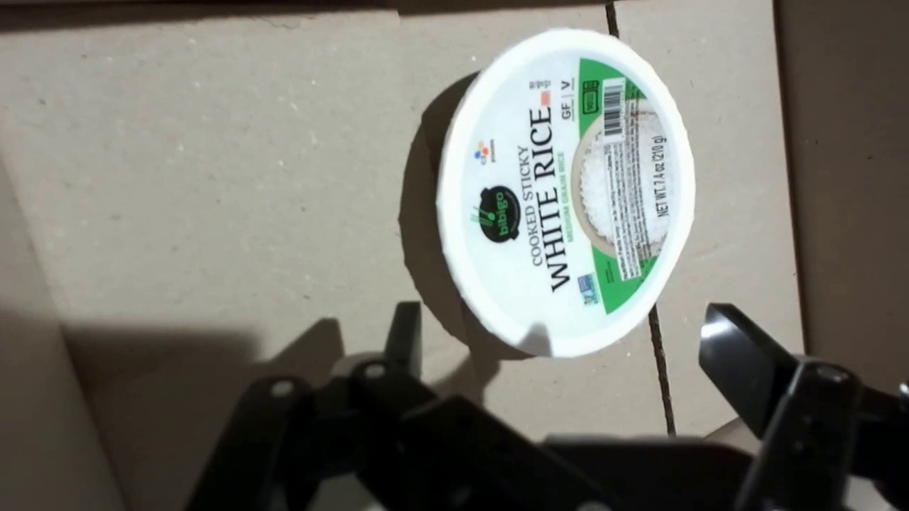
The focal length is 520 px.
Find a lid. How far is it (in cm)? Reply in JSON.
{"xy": [566, 197], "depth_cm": 22.6}
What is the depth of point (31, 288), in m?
0.156
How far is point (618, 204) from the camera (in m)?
0.243
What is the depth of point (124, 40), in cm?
16.5
